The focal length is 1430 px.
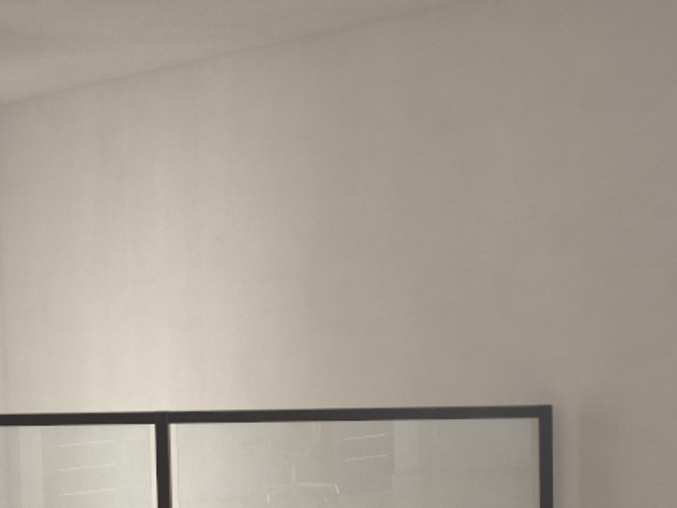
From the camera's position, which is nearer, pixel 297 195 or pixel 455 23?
pixel 455 23

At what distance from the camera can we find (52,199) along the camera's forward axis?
28.7ft

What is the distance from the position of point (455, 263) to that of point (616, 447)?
3.75ft

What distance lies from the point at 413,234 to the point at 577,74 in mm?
1107

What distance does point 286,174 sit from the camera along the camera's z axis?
709cm

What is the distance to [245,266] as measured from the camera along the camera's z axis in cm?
733

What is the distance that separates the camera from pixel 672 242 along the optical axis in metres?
5.39

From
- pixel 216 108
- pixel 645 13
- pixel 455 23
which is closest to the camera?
pixel 645 13

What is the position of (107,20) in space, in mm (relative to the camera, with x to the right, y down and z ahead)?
(-1026, -1030, 6499)

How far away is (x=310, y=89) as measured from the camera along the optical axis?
22.8 feet

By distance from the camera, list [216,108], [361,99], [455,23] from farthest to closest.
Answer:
1. [216,108]
2. [361,99]
3. [455,23]

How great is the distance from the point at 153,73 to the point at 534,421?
126 inches

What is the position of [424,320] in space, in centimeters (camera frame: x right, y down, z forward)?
(38, 30, 637)

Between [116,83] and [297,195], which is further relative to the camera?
[116,83]

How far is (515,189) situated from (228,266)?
1986 millimetres

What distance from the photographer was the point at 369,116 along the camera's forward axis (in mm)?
6649

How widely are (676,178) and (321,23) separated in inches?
78.6

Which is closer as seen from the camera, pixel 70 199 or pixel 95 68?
pixel 95 68

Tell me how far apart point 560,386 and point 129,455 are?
178 centimetres

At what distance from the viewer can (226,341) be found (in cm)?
746

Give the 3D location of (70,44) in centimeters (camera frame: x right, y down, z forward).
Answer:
(-130, -101, 708)

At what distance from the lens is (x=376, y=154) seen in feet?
21.7

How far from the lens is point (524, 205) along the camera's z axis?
19.5 ft
